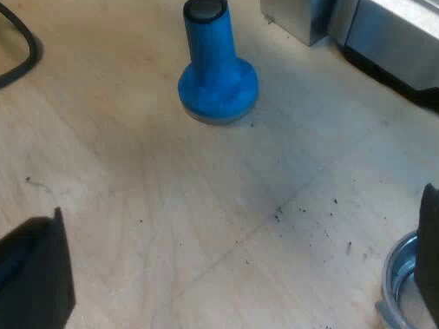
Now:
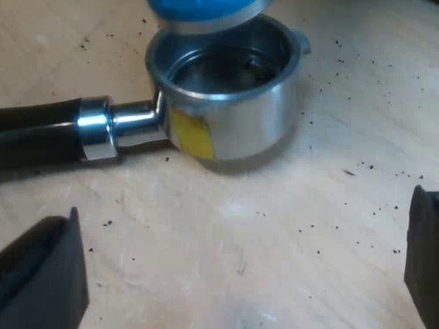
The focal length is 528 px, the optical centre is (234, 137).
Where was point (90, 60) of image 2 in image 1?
[282, 232]
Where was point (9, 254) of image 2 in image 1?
on the gripper
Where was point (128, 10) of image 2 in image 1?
[321, 184]
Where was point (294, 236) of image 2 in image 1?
out of view
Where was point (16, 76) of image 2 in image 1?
[214, 234]
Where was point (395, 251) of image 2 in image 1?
out of view
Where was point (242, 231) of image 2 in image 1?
out of view
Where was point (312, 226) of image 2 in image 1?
out of view
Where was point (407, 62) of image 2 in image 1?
out of view
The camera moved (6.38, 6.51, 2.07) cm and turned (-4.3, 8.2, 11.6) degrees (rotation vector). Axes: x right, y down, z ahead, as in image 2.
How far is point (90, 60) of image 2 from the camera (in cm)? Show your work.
Same point in image 1: (282, 232)
Lens distortion: small
Corrected for the turn = (282, 232) rotated by (4.3, -8.2, -11.6) degrees = (221, 188)
Disparity in x = 221 - 90 = 131 px
Pixels from centre = 221 - 234 = -13 px
Depth = (focal length × move right - pixels from centre × move ahead) / disparity = (528 × 6.38 - (-13) × 2.07) / 131 = (3368.64 - (-26.91)) / 131 = 3395.55 / 131 = 25.9 cm
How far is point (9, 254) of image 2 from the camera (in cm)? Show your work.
Same point in image 1: it moves with the camera, so can't triangulate
Depth by eye ≈ 8.3 cm
